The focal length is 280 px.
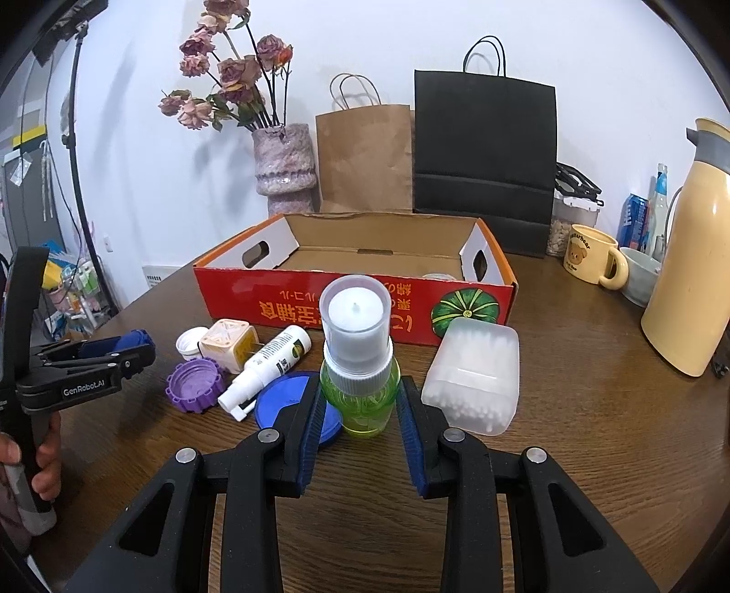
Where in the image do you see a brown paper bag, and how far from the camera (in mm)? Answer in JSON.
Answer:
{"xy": [365, 160], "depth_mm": 489}

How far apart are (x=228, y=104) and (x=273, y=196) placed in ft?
0.91

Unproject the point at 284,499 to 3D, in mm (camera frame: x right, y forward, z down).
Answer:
(-46, 137, 115)

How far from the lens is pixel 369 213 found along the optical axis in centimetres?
41.9

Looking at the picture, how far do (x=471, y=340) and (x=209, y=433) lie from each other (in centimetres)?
21.0

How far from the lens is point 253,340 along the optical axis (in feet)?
0.80

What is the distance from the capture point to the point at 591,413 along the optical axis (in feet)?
0.53

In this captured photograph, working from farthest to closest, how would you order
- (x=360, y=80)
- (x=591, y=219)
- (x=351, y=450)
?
(x=360, y=80), (x=591, y=219), (x=351, y=450)

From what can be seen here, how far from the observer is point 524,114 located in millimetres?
319

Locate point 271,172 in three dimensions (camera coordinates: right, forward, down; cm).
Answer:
(-17.7, 48.9, -27.0)

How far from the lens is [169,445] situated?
16.1 cm

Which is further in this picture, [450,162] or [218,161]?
[218,161]

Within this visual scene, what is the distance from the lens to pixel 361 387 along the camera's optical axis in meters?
0.09

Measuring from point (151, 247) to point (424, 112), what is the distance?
1.11 metres

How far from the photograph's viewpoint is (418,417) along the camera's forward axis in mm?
84

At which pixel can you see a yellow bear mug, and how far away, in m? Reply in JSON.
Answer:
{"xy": [589, 260], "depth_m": 0.335}

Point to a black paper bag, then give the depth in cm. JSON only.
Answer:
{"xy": [486, 155], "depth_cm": 38.3}

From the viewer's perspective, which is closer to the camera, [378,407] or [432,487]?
[432,487]

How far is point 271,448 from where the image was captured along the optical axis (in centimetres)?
6.8

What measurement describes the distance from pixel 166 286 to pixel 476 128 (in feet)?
1.95

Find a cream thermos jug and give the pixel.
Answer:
(689, 274)

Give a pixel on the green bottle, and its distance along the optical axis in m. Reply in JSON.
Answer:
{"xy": [361, 392], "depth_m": 0.094}

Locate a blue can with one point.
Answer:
[634,221]
